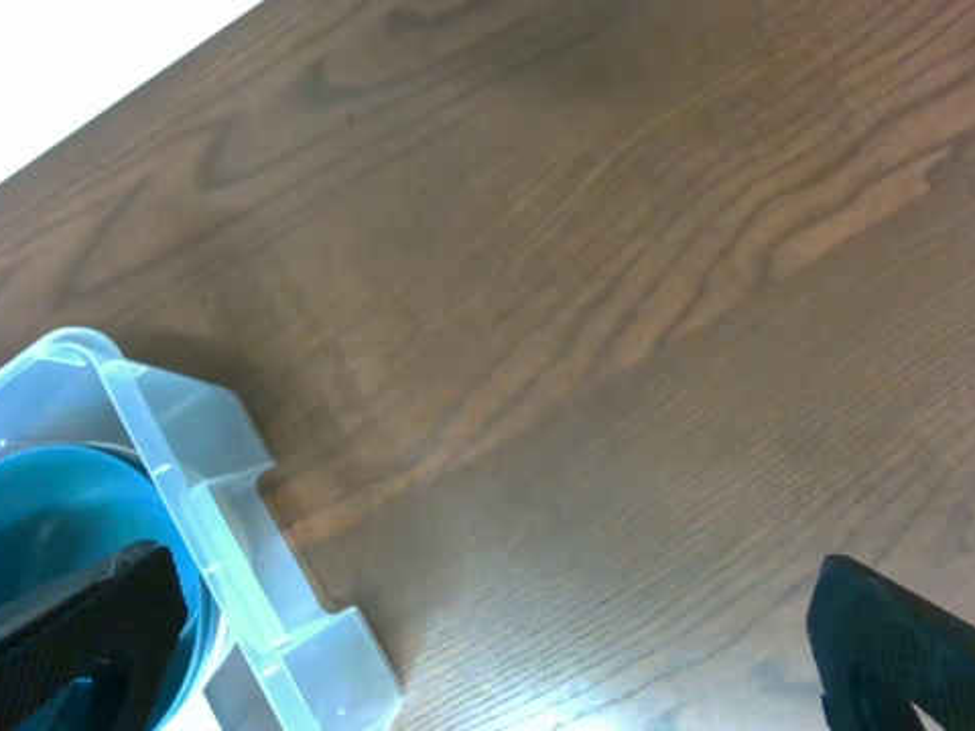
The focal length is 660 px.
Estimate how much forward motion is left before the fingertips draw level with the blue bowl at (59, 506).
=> 0.243 m
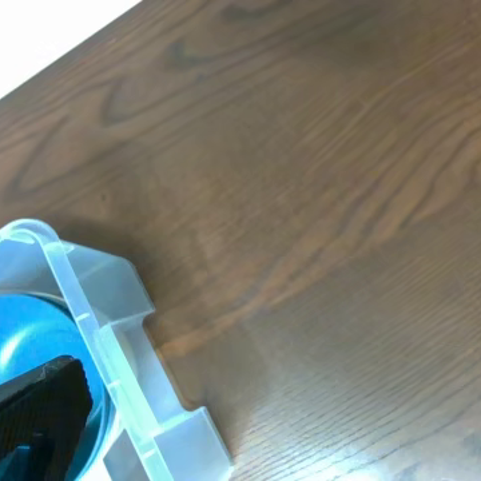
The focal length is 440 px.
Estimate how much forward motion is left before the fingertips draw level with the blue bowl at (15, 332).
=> 0.247 m
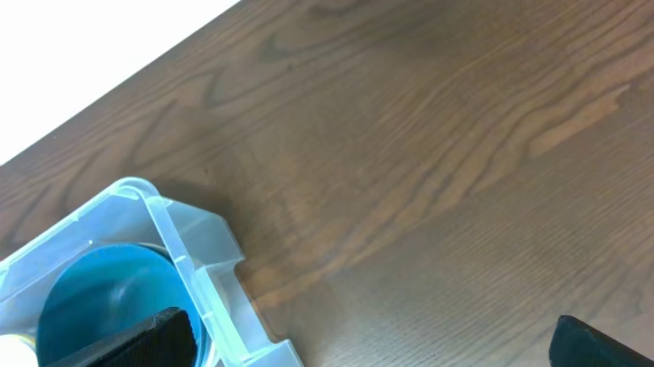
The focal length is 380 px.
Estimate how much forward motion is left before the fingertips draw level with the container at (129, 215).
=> 0.228 m
